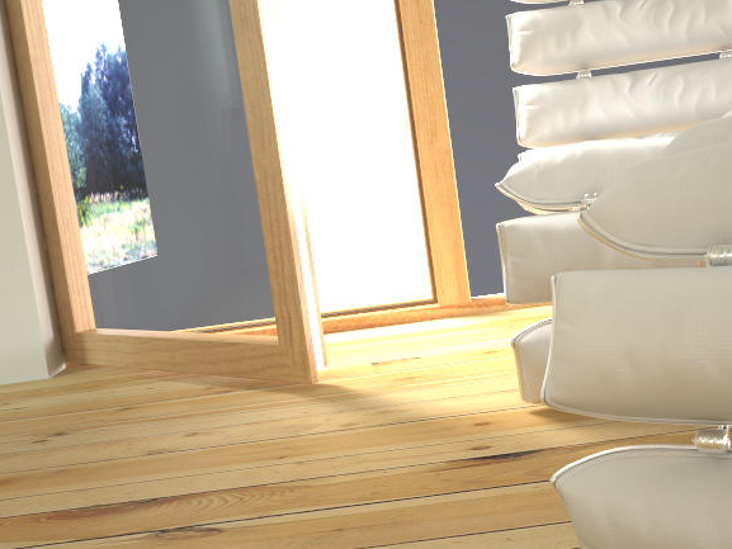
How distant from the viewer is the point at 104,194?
2.55 metres

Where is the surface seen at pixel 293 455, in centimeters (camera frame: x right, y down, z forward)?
(-11, 27, 167)

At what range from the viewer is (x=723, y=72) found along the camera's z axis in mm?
2112

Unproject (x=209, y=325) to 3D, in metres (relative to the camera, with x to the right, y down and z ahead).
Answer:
(-0.32, 0.10, 2.33)

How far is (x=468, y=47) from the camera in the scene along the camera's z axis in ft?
8.87

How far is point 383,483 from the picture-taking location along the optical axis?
4.81 ft

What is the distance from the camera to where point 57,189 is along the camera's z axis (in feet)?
8.85

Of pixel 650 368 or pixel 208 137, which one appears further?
pixel 208 137

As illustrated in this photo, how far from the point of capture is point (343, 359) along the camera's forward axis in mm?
2393

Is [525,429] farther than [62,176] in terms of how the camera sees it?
No

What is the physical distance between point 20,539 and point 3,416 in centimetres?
89

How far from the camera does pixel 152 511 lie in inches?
58.6

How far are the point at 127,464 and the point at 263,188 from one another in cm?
60

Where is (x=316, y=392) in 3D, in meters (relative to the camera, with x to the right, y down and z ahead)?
(-0.09, 0.22, 2.10)

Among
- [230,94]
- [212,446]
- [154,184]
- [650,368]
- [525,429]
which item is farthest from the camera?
[154,184]

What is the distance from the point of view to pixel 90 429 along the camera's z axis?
205 cm

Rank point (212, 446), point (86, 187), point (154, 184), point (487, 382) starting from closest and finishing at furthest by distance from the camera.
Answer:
1. point (212, 446)
2. point (487, 382)
3. point (154, 184)
4. point (86, 187)

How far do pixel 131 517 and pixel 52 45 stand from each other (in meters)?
1.46

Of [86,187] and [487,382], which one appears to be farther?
[86,187]

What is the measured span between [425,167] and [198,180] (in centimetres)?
66

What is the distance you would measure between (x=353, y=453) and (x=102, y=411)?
0.75 m

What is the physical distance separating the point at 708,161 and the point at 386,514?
1.96ft

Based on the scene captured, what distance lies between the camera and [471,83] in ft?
8.90
